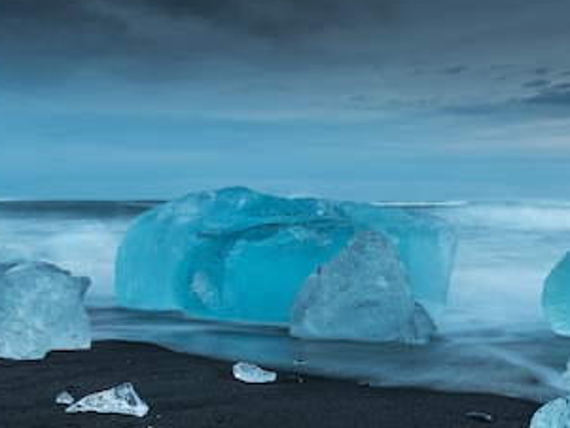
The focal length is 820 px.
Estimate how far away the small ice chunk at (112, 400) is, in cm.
270.1
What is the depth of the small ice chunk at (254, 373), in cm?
333.4
